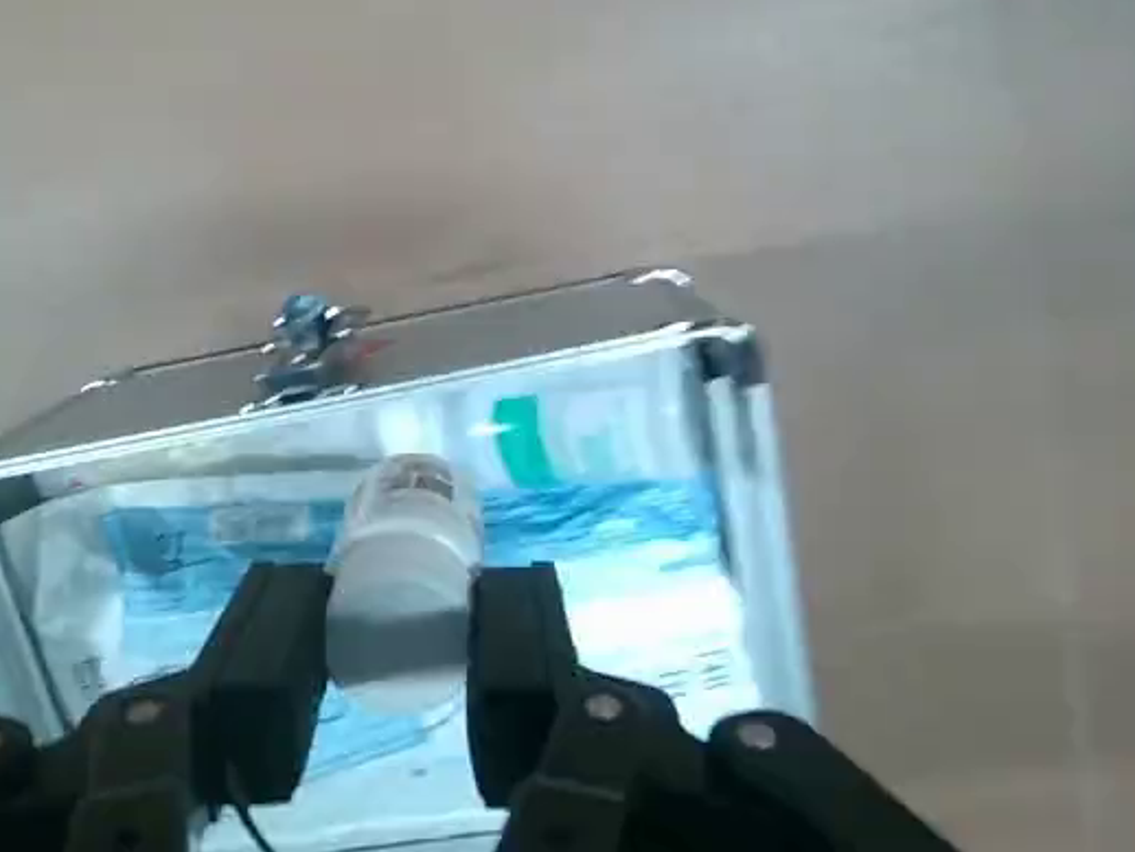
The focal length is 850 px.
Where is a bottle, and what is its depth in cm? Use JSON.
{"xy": [408, 550], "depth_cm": 13.8}
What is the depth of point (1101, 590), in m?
0.351
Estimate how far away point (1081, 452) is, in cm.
33.9
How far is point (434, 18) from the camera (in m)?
0.324
